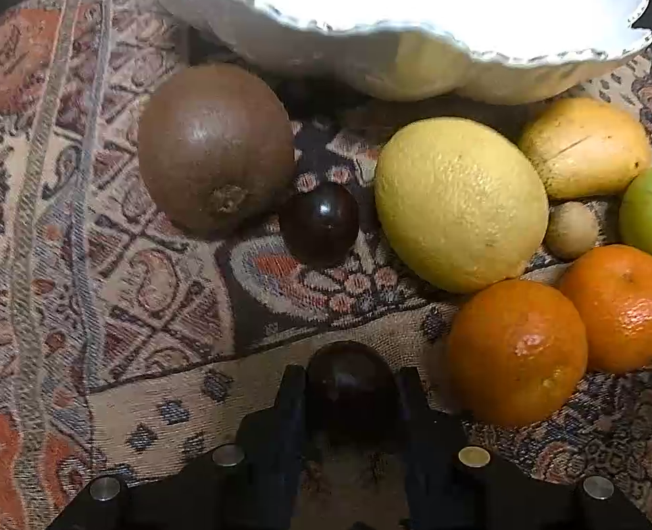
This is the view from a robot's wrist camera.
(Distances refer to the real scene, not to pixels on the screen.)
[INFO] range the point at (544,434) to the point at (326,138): 5.8 inches.
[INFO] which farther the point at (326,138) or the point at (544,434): The point at (326,138).
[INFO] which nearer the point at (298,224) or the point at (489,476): The point at (489,476).
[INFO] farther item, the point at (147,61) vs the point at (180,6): The point at (147,61).
